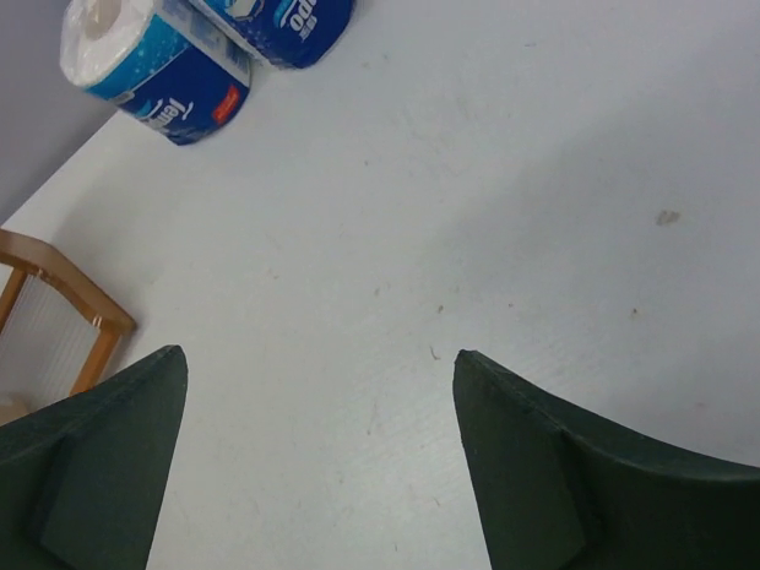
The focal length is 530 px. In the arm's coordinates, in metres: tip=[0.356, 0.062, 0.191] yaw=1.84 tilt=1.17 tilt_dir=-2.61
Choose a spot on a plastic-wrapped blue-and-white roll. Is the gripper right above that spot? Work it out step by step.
Plastic-wrapped blue-and-white roll: pixel (147, 55)
Spot straight below the gripper: (492, 387)
Offset right in the picture ≈ -0.203 m
Offset up in the picture ≈ 0.235 m
Picture right, in the arm's axes = (cos(yaw), sin(yaw)) = (cos(1.84), sin(1.84)) = (-0.266, 0.964)
Picture up, in the arm's axes = (-sin(yaw), cos(yaw)) = (-0.964, -0.266)
Move = offset right × picture right + offset up × picture up = -0.203 × (-0.266, 0.964) + 0.235 × (-0.964, -0.266) = (-0.173, -0.258) m
Target = tip + move = (0.356, 0.062) + (-0.173, -0.258) = (0.183, -0.196) m
Distance to move = √((-0.173)² + (-0.258)²) = 0.311 m
Lined up (within 0.02 m)? 0.311 ≥ 0.02, so no
